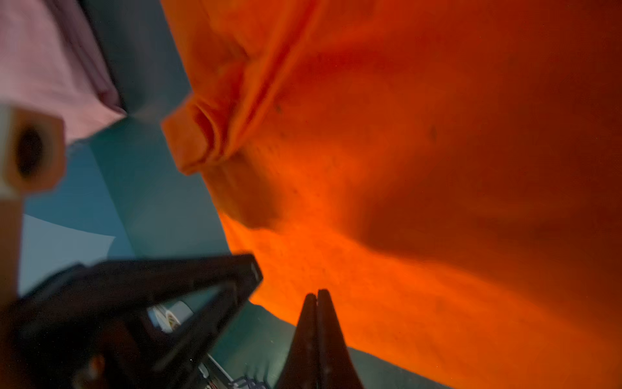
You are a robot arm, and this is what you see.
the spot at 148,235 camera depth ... 16.5 inches
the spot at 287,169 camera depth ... 4.8 inches
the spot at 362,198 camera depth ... 4.3 inches
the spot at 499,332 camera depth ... 3.9 inches
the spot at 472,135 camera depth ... 3.1 inches
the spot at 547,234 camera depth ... 3.1 inches
